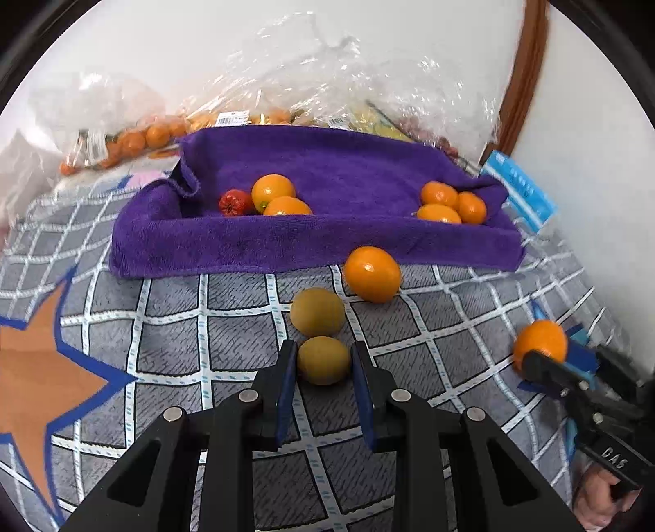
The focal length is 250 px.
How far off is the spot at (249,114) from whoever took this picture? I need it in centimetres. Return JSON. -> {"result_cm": 29.5}
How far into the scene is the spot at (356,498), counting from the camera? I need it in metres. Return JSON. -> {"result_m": 0.076}
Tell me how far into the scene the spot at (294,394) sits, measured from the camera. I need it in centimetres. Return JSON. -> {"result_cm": 11.1}
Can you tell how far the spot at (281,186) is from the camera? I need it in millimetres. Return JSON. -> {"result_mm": 175}
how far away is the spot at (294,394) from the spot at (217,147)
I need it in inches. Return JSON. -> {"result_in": 10.6}
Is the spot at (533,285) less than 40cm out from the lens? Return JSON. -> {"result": true}
